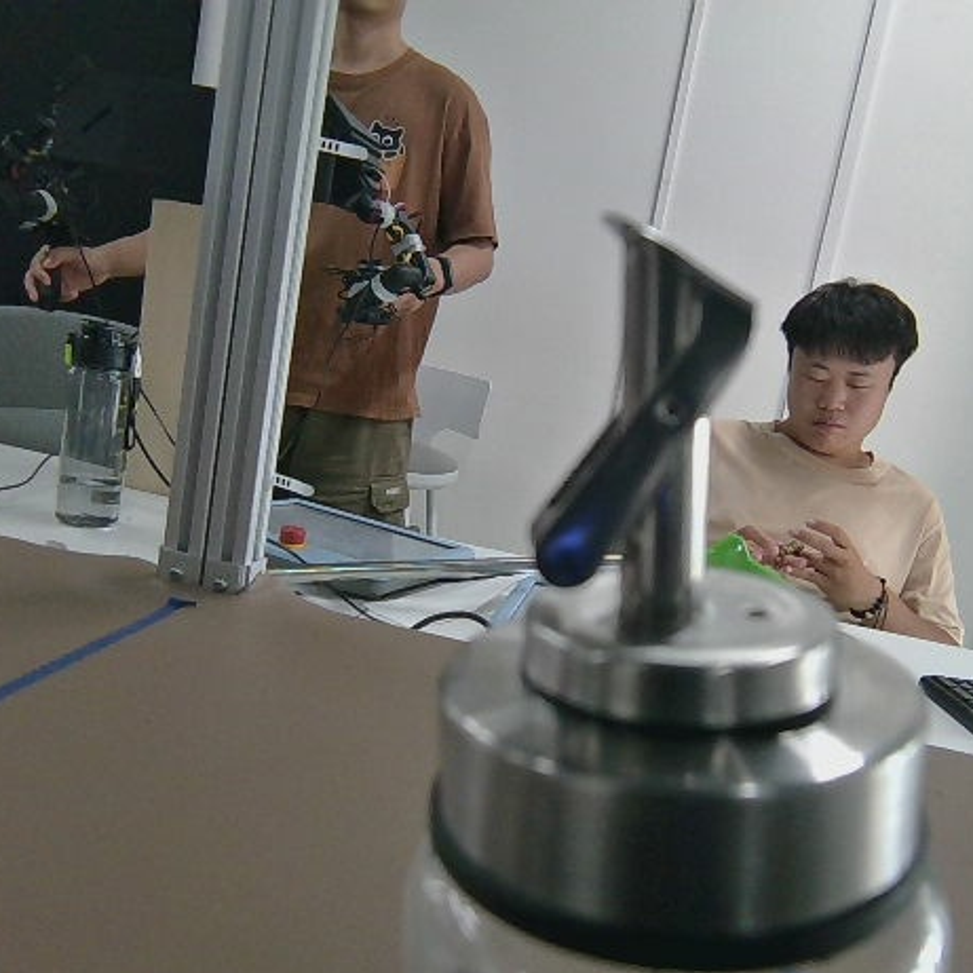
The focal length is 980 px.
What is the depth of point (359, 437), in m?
1.767
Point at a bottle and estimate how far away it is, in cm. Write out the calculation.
Position in the image: (102, 349)
Opposite edges: (91, 527), (104, 320)
Apparent span = √((104 − 91)² + (527 − 320)²) = 207 px
Actual span ≈ 24.2 cm
Depth = focal length × actual span / apparent span = 980 × 24.2 / 207 = 114.6 cm
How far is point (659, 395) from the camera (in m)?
0.214
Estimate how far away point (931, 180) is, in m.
2.376
